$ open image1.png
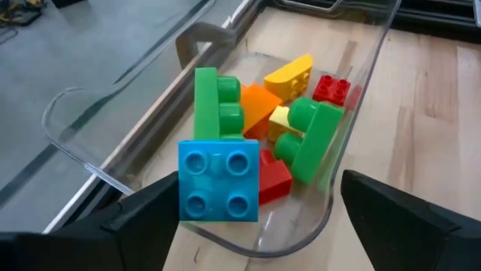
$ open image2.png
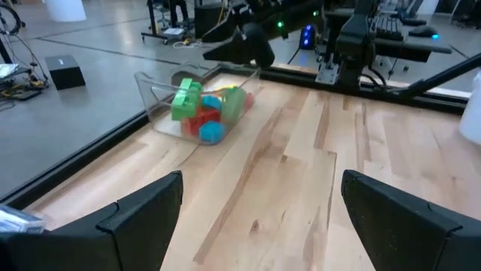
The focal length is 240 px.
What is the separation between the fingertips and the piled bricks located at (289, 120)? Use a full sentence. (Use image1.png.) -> The separation between the fingertips and the piled bricks located at (289, 120) measures 93 mm.
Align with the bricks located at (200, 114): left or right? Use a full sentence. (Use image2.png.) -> The bricks located at (200, 114) is positioned to the gripper's left.
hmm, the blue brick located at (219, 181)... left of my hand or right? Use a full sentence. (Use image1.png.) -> The blue brick located at (219, 181) is positioned to the gripper's left.
